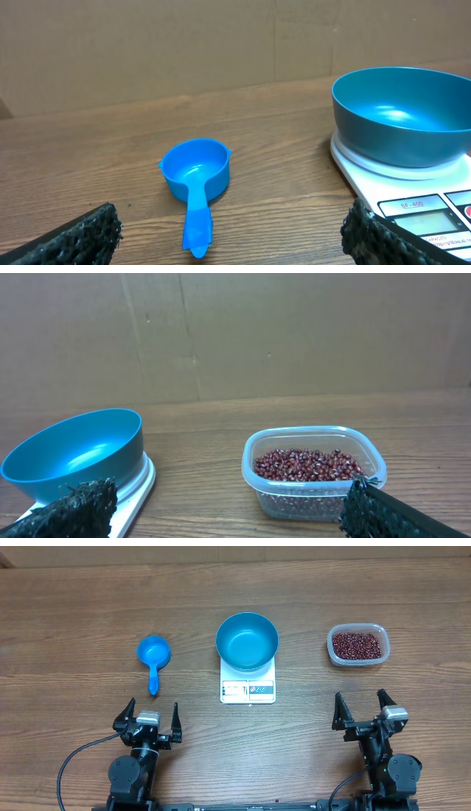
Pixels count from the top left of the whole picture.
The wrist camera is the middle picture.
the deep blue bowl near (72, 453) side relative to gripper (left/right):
Left.
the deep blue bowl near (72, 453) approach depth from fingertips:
0.237 m.
